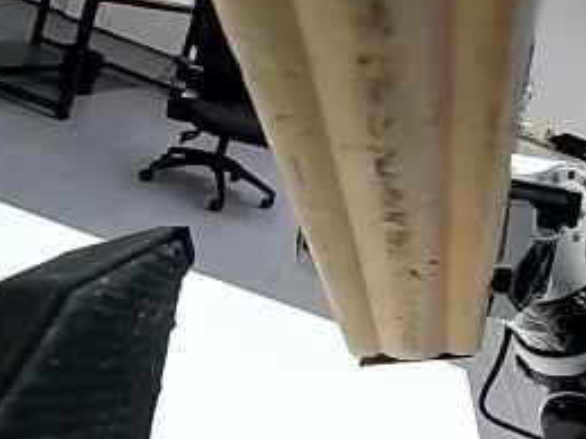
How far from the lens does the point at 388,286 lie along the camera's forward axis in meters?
0.124

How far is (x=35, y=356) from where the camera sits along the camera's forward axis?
0.066 meters

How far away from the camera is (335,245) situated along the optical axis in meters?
0.114

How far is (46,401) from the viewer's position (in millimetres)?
67

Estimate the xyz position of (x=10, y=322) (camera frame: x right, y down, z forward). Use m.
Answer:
(-0.027, 0.010, 0.070)

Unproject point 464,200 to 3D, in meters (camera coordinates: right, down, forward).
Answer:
(0.026, -0.003, 0.099)

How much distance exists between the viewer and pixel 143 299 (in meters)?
0.089

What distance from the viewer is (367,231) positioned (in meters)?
0.110

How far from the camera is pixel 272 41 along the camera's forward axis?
0.252ft

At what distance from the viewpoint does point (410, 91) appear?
8.0 cm

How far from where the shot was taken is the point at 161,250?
0.095 m
